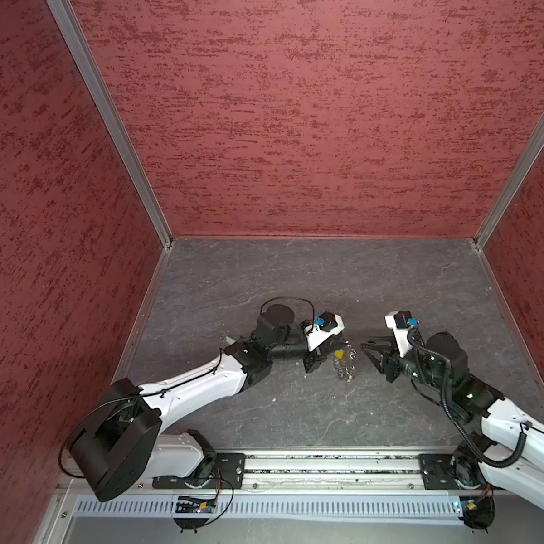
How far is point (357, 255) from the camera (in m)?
1.195
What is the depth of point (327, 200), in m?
1.132
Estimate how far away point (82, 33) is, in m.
0.766
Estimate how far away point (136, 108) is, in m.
0.905
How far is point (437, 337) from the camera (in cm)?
63.0
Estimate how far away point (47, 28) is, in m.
0.712
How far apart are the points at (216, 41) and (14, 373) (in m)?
0.825
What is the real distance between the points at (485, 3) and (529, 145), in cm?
41.8
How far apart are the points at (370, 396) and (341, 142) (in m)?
0.722
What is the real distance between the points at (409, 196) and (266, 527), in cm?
99.9
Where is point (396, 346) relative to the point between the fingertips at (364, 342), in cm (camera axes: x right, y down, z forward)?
5.3, -1.1, -8.7
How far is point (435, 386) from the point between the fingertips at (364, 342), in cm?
18.5
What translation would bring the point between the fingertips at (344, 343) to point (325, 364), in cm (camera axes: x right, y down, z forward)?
-3.6, 9.5, 15.6
